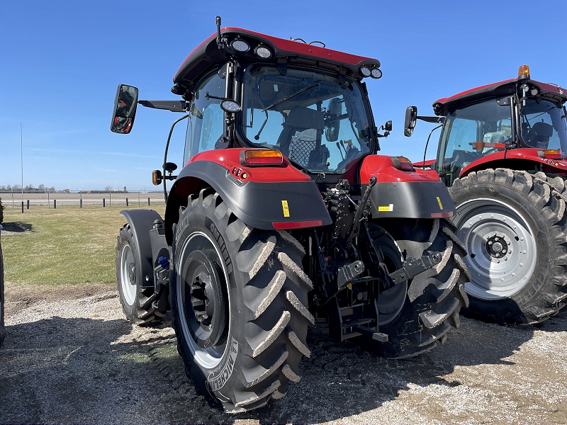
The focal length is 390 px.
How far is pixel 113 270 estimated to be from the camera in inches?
314

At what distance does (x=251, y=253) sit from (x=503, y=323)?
3.63 m

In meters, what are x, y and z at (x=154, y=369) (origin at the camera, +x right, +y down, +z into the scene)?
(-1.11, 1.34, 3.38)

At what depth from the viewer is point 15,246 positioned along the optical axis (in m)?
10.8

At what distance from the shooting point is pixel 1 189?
64.9 m

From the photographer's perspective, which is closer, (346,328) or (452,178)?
(346,328)

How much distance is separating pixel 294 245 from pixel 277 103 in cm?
132

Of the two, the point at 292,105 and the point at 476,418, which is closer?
the point at 476,418

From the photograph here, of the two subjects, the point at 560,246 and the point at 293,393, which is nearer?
the point at 293,393

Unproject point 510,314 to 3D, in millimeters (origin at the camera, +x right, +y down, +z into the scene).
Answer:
(2584, 1165, 4492)

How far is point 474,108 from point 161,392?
5.67 metres

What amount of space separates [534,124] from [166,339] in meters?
5.50

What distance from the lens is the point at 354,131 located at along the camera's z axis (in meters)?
3.66

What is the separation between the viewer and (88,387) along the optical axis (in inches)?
121

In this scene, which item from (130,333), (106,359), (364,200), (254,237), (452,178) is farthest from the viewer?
(452,178)

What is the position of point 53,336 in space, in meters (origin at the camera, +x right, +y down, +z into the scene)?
(-2.49, 1.34, 4.27)

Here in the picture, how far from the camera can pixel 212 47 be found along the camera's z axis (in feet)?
10.5

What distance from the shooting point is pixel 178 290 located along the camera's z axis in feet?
10.9

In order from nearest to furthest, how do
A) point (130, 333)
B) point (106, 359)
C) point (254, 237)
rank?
point (254, 237) → point (106, 359) → point (130, 333)

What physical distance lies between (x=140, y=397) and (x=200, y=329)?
630 millimetres

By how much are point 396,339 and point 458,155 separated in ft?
12.8

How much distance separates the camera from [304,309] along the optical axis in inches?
92.5

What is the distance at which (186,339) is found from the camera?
123 inches
